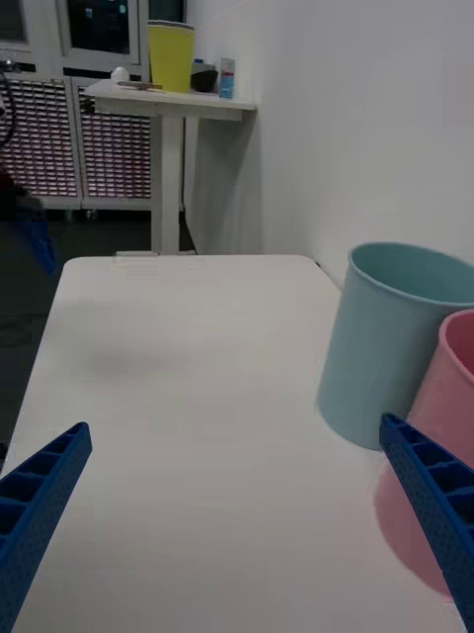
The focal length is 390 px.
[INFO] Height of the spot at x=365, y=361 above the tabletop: 12.7 centimetres
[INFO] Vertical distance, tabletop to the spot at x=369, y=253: 20.9 centimetres
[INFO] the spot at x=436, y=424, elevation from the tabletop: 16.5 centimetres
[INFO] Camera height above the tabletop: 38.5 centimetres
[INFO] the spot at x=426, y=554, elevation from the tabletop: 3.9 centimetres
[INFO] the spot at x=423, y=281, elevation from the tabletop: 18.0 centimetres
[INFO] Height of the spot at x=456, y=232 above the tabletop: 22.6 centimetres
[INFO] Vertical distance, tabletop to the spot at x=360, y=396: 7.7 centimetres
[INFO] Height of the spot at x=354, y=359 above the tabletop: 12.0 centimetres
